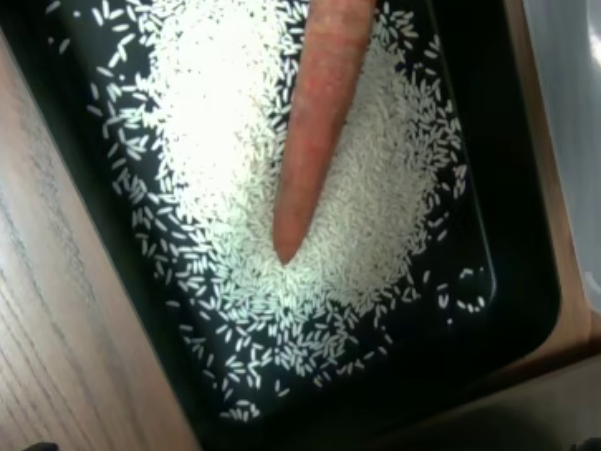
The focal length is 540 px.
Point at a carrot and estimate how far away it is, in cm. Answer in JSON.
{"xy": [338, 27], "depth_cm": 21.5}
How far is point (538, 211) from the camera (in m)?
0.261
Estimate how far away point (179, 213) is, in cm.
24.0
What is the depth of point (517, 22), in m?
0.266
